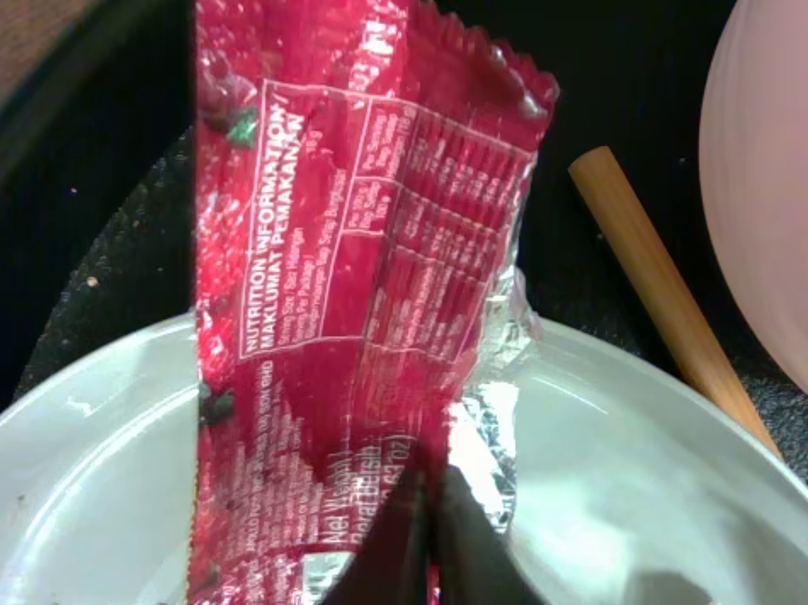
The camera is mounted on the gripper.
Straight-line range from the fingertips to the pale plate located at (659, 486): 4.3 centimeters.
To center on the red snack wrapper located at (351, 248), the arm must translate left.
